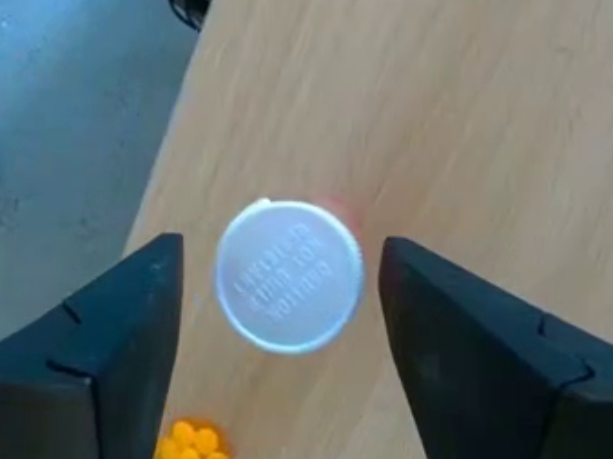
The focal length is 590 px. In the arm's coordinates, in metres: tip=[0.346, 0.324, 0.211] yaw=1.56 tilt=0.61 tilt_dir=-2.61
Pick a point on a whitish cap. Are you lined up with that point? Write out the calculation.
Whitish cap: at (289, 282)
Spot straight below the gripper: (285, 263)
Error right in the image ≈ 0.003 m
Error up in the image ≈ -0.003 m
Image right, in the arm's axes = (cos(yaw), sin(yaw)) = (cos(1.56), sin(1.56)) = (0.011, 1.000)
Image up, in the arm's axes = (-sin(yaw), cos(yaw)) = (-1.000, 0.011)
Move = error right × image right + error up × image up = 0.003 × (0.011, 1.000) + (-0.003) × (-1.000, 0.011) = (0.003, 0.003) m
Target = tip + move = (0.346, 0.324) + (0.003, 0.003) = (0.349, 0.327) m
Distance to move = √(0.003² + 0.003²) = 0.004 m
Lined up (within 0.02 m)? 0.004 < 0.02, so yes
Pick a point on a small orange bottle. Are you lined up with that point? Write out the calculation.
Small orange bottle: at (193, 452)
Spot straight below the gripper: (285, 263)
Error right in the image ≈ -0.042 m
Error up in the image ≈ -0.054 m
Image right, in the arm's axes = (cos(yaw), sin(yaw)) = (cos(1.56), sin(1.56)) = (0.011, 1.000)
Image up, in the arm's axes = (-sin(yaw), cos(yaw)) = (-1.000, 0.011)
Move = error right × image right + error up × image up = -0.042 × (0.011, 1.000) + (-0.054) × (-1.000, 0.011) = (0.054, -0.043) m
Target = tip + move = (0.346, 0.324) + (0.054, -0.043) = (0.400, 0.281) m
Distance to move = √(0.054² + (-0.043)²) = 0.069 m
Lined up (within 0.02 m)? 0.069 ≥ 0.02, so no
